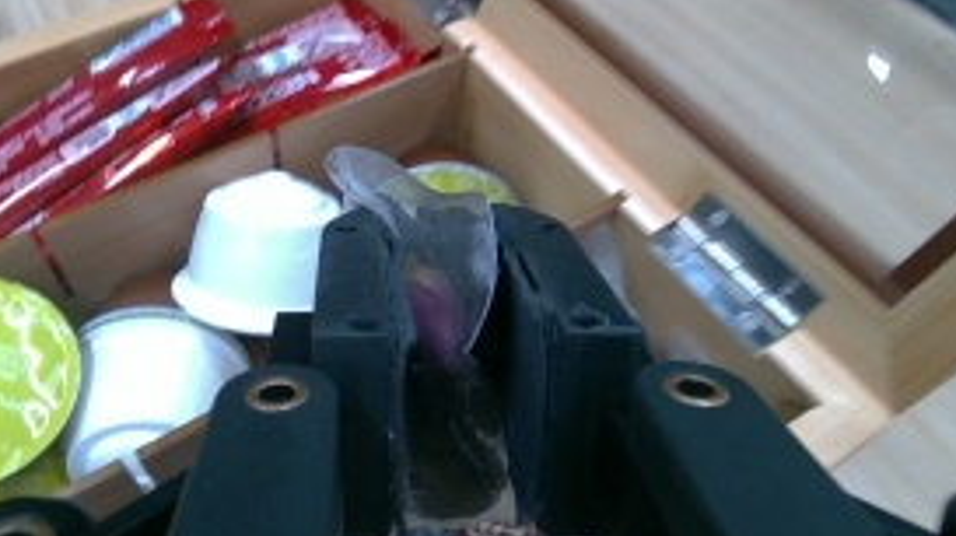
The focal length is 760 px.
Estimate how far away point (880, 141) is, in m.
0.183
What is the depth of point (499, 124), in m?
0.236
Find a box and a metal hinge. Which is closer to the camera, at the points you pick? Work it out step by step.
Box: pixel (670, 50), depth ≈ 21.7 cm
Metal hinge: pixel (716, 257), depth ≈ 19.4 cm
Depths: 19.4 < 21.7
Closer to the camera: metal hinge
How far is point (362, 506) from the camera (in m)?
0.078
